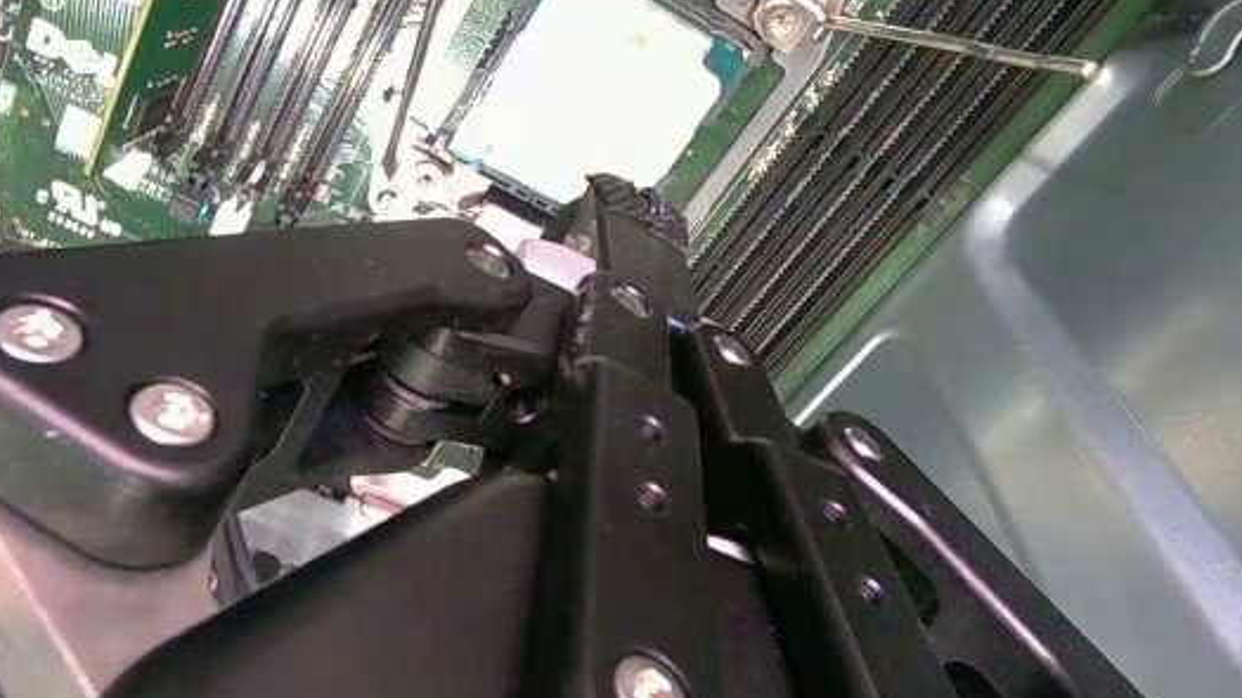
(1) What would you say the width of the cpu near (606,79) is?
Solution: About 4.4 cm.
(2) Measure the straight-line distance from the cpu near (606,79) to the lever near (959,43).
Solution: About 7.4 cm.
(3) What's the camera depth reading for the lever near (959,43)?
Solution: About 19.6 cm.
